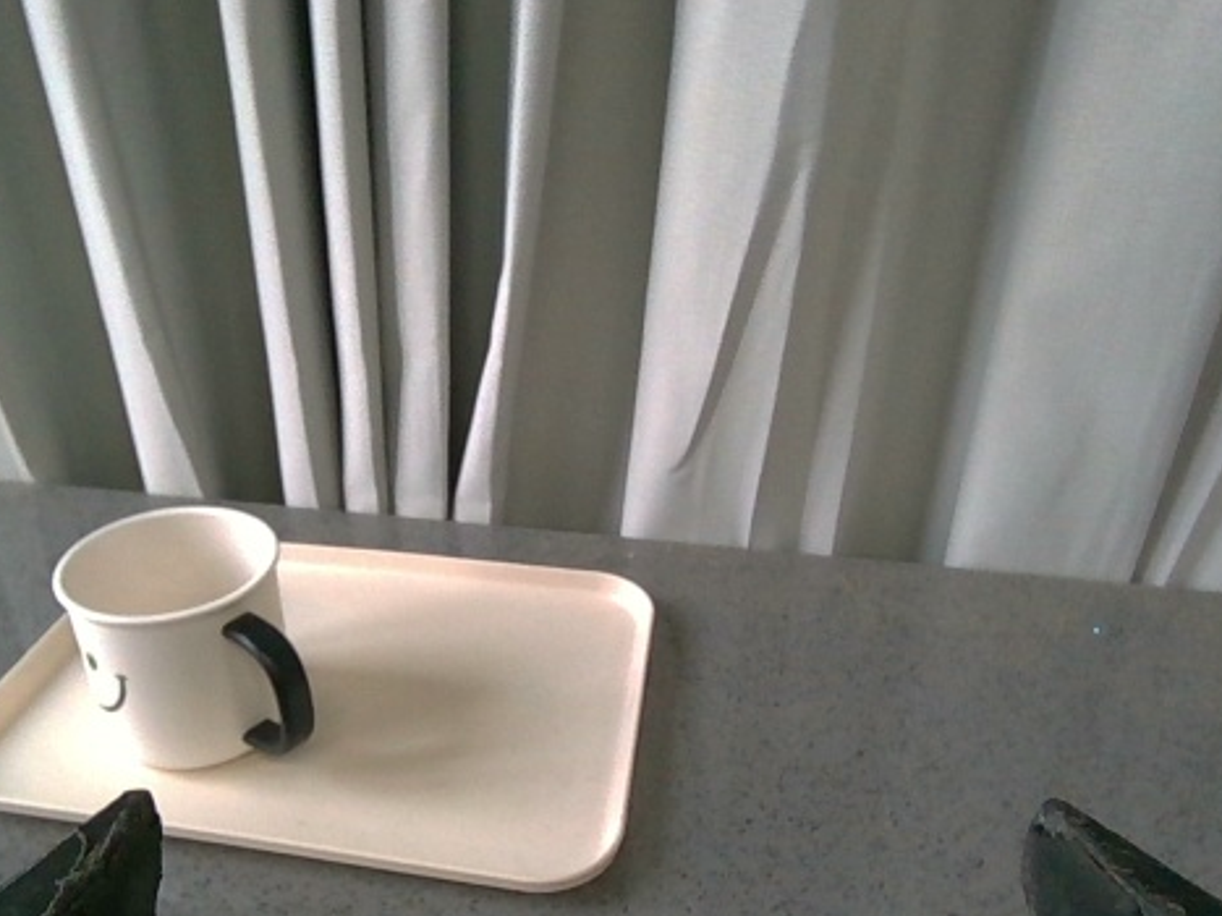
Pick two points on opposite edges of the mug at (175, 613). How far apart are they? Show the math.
True span ≈ 12.2 cm
Edges: (154, 511), (208, 764)
Span in the image = sqrt((208 - 154)^2 + (764 - 511)^2) = 259 px
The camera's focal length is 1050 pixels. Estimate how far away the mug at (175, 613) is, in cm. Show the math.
Distance from the camera = focal length * true span / span in the image = 1050 * 12.2 / 259 = 49.5 cm
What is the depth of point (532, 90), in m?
0.480
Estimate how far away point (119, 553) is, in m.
0.475
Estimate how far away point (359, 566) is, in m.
0.607
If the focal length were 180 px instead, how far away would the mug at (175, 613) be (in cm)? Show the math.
Distance from the camera = focal length * true span / span in the image = 180 * 12.2 / 259 = 8.5 cm
